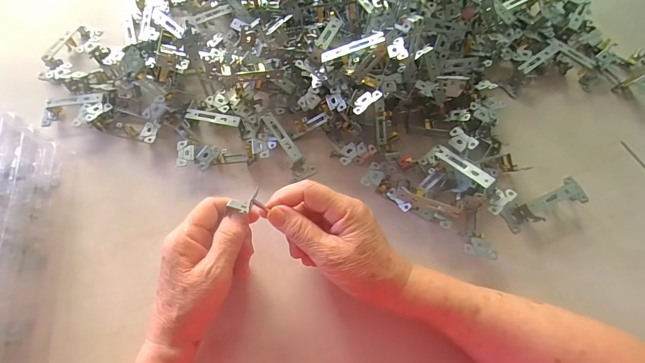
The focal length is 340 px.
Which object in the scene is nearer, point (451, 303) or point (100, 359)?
point (451, 303)

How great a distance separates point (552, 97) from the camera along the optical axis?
466mm

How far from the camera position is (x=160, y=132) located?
1.393 ft

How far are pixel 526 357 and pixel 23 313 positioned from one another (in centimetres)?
46.3

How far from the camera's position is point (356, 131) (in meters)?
0.418

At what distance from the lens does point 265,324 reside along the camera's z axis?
344mm

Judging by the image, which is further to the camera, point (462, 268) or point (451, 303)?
point (462, 268)

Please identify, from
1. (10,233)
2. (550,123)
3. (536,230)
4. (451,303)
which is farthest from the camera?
(550,123)

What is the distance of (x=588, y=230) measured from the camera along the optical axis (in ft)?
1.310

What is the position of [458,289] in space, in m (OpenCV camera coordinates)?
(0.116, 0.093, 0.298)

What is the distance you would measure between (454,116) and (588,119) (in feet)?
0.611

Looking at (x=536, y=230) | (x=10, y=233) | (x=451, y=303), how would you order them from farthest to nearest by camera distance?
(x=536, y=230), (x=10, y=233), (x=451, y=303)

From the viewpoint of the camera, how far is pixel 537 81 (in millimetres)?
486

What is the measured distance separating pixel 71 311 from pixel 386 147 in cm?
38.1

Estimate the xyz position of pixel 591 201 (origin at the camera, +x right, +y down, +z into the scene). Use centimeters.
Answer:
(31.2, 2.4, 40.9)

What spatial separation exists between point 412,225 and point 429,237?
2.2cm

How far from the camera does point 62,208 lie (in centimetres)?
38.7

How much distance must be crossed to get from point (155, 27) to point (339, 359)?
46.8 centimetres

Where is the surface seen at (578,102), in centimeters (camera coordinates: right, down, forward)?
(33.3, -10.3, 45.9)

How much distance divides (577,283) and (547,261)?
0.036 metres

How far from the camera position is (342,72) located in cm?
39.1

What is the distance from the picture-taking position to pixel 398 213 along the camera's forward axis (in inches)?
15.44

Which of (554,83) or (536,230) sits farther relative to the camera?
(554,83)
